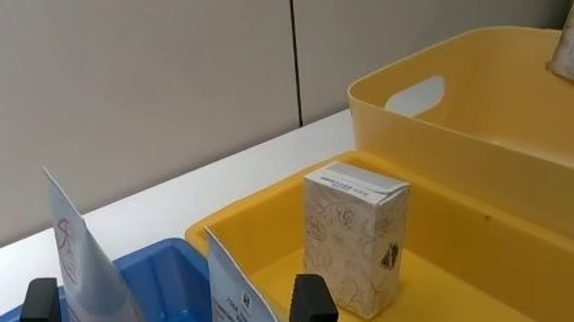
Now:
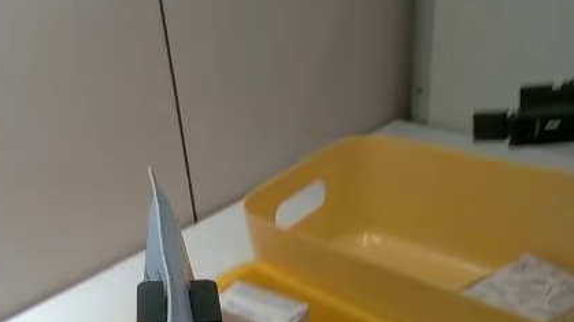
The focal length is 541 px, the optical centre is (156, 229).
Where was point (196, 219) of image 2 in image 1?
[301, 124]
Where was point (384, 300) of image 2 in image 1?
[497, 184]
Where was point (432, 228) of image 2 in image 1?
[568, 130]
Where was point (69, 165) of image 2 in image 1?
[172, 55]
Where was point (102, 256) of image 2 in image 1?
[200, 155]
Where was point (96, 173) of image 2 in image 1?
[199, 67]
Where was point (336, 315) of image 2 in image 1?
[440, 203]
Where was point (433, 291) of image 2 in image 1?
[557, 169]
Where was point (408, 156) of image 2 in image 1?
[550, 46]
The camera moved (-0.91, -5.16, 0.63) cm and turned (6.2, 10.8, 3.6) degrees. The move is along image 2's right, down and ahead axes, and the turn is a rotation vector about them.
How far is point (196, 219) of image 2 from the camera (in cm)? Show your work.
Match in image 1: (301, 124)
Lens distortion: small
Without the rotation = (301, 124) rotated by (-6.2, -10.8, -3.6) degrees = (190, 181)
Parallax in y = 181 - 219 = -38 px
Pixels from centre = 181 - 229 = -48 px
Depth = (focal length * move down - pixels from centre * move ahead) / parallax = (541 * (-5.16) - (-48) * 0.63) / (-38) = (-2791.56 - (-30.24)) / (-38) = -2761.32 / (-38) = 72.7 cm
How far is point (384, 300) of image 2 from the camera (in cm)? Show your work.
Match in image 1: (497, 184)
Lens distortion: small
Without the rotation = (497, 184) rotated by (-6.2, -10.8, -3.6) degrees = (366, 228)
Parallax in y = 228 - 300 = -72 px
Pixels from centre = 228 - 229 = -1 px
Depth = (focal length * move down - pixels from centre * move ahead) / parallax = (541 * (-5.16) - (-1) * 0.63) / (-72) = (-2791.56 - (-0.63)) / (-72) = -2790.93 / (-72) = 38.8 cm
